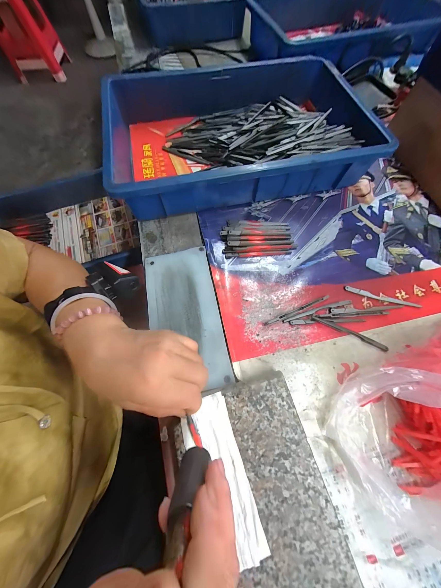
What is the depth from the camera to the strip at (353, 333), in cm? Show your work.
Edge pixels: (312, 316), (388, 350)
Real size across the view ~ 11.2 cm
Apparent size = sqrt((388 - 312)**2 + (350 - 316)**2) = 83 px
Focal length ~ 200 px
Distance = focal length * real size / apparent size = 200 * 11.2 / 83 = 27.0 cm
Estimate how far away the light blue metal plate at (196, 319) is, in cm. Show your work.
Edge pixels: (170, 253), (204, 395)
Real size across the view ~ 19.8 cm
Apparent size = sqrt((204 - 170)**2 + (395 - 253)**2) = 146 px
Distance = focal length * real size / apparent size = 200 * 19.8 / 146 = 27.1 cm
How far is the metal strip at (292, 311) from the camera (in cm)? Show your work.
Edge pixels: (263, 326), (327, 296)
Real size across the view ~ 9.7 cm
Apparent size = sqrt((327 - 263)**2 + (326 - 296)**2) = 71 px
Distance = focal length * real size / apparent size = 200 * 9.7 / 71 = 27.3 cm
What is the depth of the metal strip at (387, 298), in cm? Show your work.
Edge pixels: (343, 288), (420, 308)
Real size across the view ~ 11.4 cm
Apparent size = sqrt((420 - 343)**2 + (308 - 288)**2) = 80 px
Distance = focal length * real size / apparent size = 200 * 11.4 / 80 = 28.5 cm
